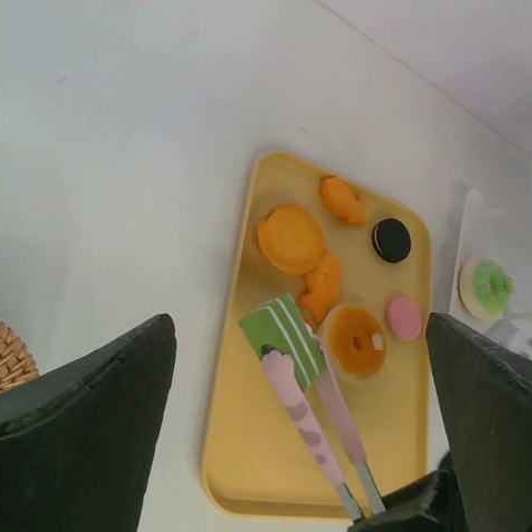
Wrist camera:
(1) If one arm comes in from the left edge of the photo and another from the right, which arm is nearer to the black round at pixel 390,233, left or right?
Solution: right
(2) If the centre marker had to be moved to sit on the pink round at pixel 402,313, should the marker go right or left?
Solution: right
